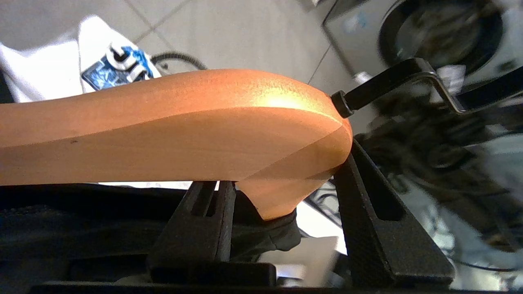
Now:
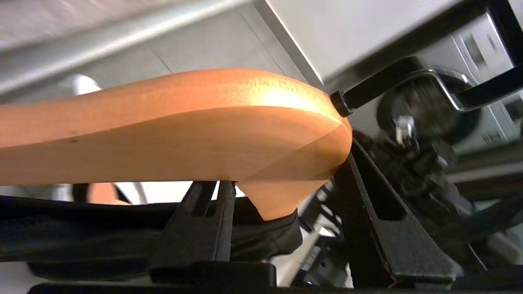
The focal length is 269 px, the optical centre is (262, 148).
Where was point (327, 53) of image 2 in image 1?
out of view
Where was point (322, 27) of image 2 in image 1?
out of view
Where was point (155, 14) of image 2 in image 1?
out of view
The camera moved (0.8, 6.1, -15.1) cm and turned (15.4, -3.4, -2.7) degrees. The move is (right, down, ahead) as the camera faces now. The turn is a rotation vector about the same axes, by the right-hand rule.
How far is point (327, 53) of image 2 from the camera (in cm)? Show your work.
In image 1: out of view, so can't triangulate
Depth ≈ 139.5 cm
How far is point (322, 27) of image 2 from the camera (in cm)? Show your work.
In image 1: out of view, so can't triangulate
Depth ≈ 133.3 cm
